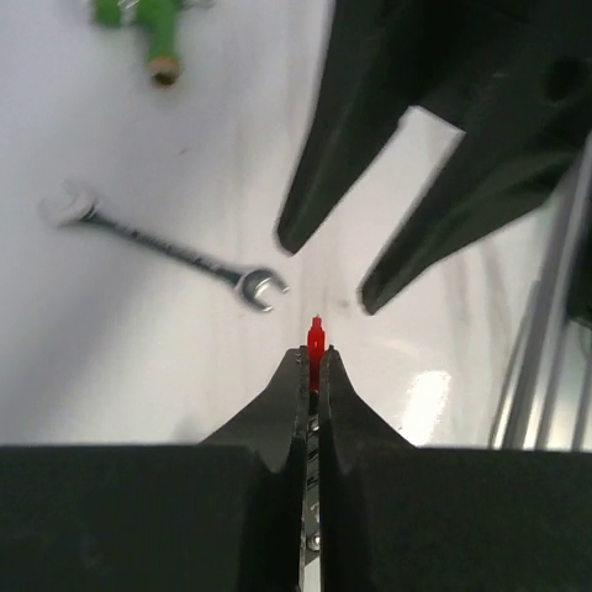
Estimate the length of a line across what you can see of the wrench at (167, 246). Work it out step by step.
Physical span ≈ 15.8 cm
Edge pixels: (52, 198), (267, 288)
Span in the image = √((267 − 52)² + (288 − 198)²) = 233 px
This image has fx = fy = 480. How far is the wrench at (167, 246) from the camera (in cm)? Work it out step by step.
Distance = focal length × physical span / span in the image = 480 × 15.8 / 233 = 32.5 cm
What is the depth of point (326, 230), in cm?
37.1
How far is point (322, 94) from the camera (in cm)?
14.1
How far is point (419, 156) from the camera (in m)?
0.416
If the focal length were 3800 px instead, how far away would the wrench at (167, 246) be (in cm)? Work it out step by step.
Distance = focal length × physical span / span in the image = 3800 × 15.8 / 233 = 257.7 cm
